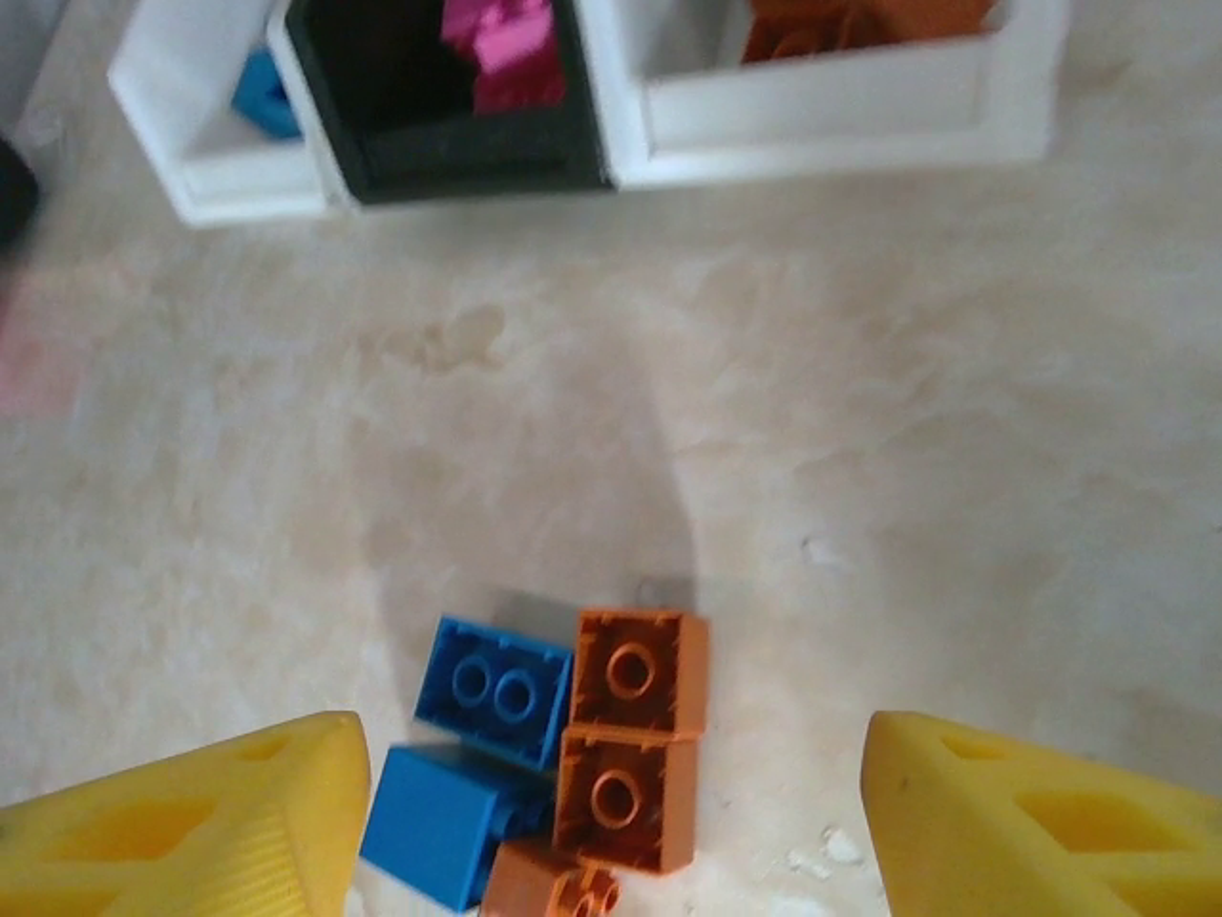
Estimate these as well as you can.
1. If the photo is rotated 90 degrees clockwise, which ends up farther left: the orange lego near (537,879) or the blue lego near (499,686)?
the orange lego
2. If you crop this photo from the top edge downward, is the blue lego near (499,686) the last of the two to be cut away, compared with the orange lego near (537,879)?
no
